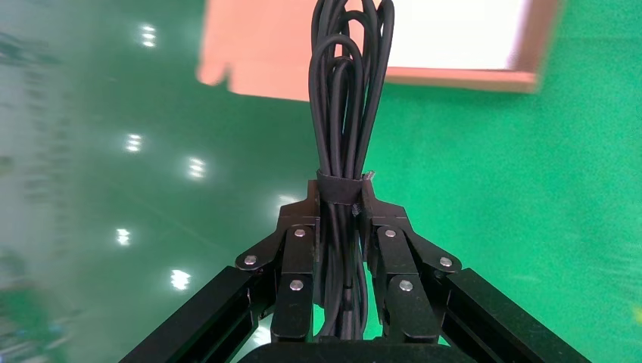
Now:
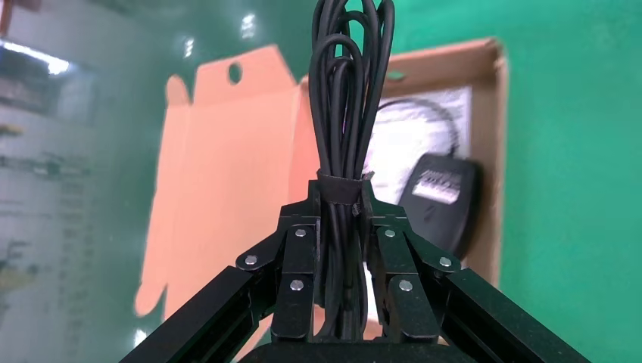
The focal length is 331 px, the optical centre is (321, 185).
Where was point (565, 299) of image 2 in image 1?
[610, 16]
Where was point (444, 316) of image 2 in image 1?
on the gripper
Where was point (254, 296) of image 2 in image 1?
on the gripper
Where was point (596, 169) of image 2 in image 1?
out of view
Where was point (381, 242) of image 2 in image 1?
on the gripper
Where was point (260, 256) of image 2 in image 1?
on the gripper
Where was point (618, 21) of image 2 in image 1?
out of view
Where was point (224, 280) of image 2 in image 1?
on the gripper
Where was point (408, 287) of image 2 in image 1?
on the gripper
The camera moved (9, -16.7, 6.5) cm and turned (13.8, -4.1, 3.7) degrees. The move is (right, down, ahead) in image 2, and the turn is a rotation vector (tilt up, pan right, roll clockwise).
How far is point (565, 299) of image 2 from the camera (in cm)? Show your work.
Same point in image 1: (610, 16)
Lens distortion: small
Without the rotation = (610, 16) rotated by (-13.8, 4.1, -3.7) degrees = (615, 82)
Shift in y = 82 − 299 = -217 px
Pixels from centre = 82 − 185 = -103 px
Depth = (focal length × move down − pixels from centre × move ahead) ÷ shift = (331 × (-16.7) − (-103) × 6.5) ÷ (-217) = (-5527.7 − (-669.5)) ÷ (-217) = -4858.2 ÷ (-217) = 22.4 cm
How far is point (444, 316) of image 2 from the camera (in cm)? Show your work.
Same point in image 1: it moves with the camera, so can't triangulate
Depth ≈ 10.5 cm
